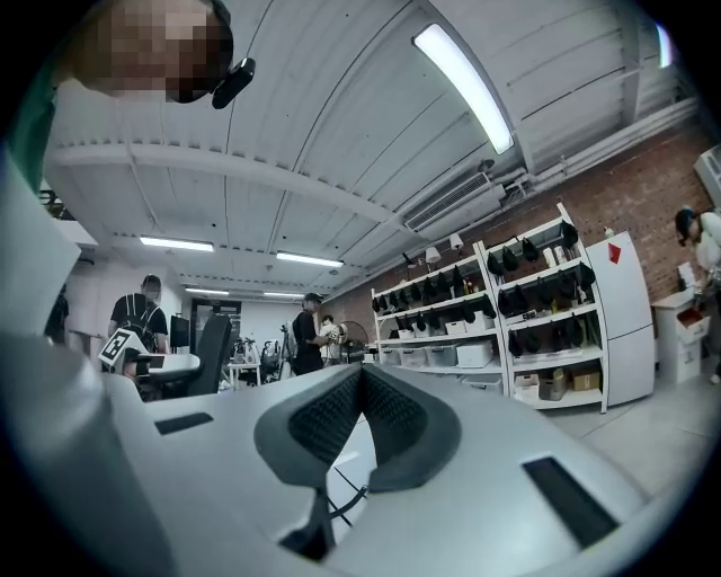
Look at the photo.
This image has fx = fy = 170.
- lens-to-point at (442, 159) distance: 1.71m
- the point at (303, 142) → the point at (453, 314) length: 3.12m
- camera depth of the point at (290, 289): 5.68m
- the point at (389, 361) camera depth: 2.94m
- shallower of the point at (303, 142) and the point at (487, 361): the point at (303, 142)
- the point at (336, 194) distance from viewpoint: 2.06m
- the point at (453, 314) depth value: 2.57m
